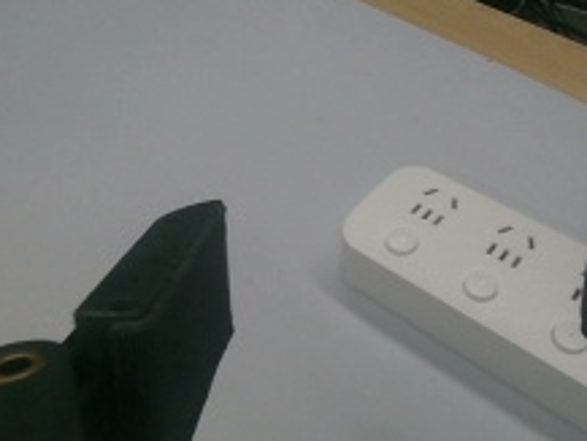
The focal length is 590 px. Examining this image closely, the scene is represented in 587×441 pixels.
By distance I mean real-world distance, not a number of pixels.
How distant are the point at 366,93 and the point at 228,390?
0.23m

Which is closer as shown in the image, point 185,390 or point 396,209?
point 185,390

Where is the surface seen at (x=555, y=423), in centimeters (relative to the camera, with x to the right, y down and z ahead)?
(11.1, 8.6, 24.2)

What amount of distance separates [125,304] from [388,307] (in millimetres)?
220

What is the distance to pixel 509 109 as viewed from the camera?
0.38m

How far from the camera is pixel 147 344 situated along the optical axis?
0.07 meters

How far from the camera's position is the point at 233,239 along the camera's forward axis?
32.2 cm

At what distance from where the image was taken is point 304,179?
0.35 metres

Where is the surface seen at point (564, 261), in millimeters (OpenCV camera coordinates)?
(123, 18, 258)

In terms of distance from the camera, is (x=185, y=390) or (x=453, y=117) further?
(x=453, y=117)

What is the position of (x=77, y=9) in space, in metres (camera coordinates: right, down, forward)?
(-0.180, -0.178, 0.504)

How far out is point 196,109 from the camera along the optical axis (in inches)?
15.82

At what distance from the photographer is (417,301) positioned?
26.2 cm

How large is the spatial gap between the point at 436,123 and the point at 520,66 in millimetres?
116

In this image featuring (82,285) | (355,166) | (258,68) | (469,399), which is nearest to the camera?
(469,399)

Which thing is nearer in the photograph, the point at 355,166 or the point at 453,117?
the point at 355,166

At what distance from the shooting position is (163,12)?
492 mm

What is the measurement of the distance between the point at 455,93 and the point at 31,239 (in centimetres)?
27.9

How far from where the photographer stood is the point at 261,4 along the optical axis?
1.622 feet

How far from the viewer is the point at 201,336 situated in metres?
0.09

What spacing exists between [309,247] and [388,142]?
0.319 ft

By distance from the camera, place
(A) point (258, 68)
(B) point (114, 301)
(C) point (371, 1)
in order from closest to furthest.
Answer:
(B) point (114, 301) < (A) point (258, 68) < (C) point (371, 1)

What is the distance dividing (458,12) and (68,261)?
1.227ft
